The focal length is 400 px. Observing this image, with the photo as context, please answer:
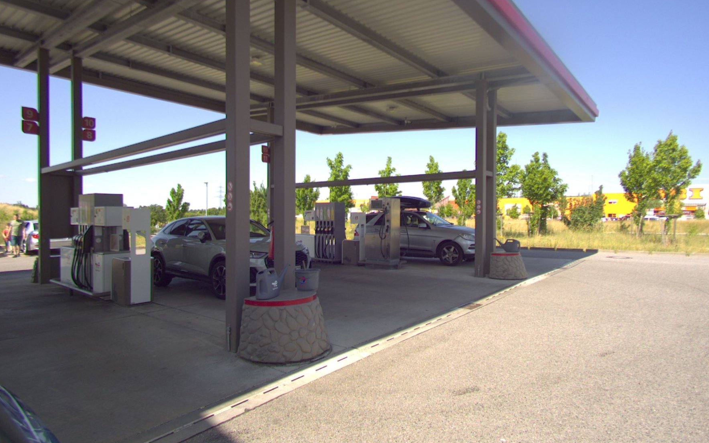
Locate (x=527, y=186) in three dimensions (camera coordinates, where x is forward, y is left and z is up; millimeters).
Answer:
(25753, -10929, 2176)

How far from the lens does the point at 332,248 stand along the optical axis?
1300 cm

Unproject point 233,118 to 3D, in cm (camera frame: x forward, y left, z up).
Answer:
(422, 129, 107)

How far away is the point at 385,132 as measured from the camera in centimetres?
1850

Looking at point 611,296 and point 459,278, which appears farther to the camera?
point 459,278

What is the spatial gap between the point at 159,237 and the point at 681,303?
9.95 metres

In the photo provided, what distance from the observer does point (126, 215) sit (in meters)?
6.76

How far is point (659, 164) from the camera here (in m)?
19.7

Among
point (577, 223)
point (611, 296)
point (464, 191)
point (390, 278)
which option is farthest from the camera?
point (464, 191)

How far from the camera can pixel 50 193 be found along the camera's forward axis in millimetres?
9690

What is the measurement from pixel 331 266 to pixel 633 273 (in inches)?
318

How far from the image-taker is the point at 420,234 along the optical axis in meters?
12.8

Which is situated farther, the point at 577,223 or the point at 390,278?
the point at 577,223

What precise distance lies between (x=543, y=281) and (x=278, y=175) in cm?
695

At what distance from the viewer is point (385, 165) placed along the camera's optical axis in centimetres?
3303

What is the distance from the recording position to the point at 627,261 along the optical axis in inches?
520

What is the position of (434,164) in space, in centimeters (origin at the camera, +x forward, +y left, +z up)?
(2823, -555, 390)

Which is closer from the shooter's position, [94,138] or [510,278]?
[510,278]

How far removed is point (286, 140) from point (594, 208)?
30877mm

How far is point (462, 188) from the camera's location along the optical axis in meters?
33.4

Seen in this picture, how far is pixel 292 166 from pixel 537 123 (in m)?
12.1

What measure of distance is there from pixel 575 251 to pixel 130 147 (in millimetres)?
17287

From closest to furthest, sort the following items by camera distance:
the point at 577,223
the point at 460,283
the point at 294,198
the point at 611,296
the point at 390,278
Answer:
1. the point at 294,198
2. the point at 611,296
3. the point at 460,283
4. the point at 390,278
5. the point at 577,223
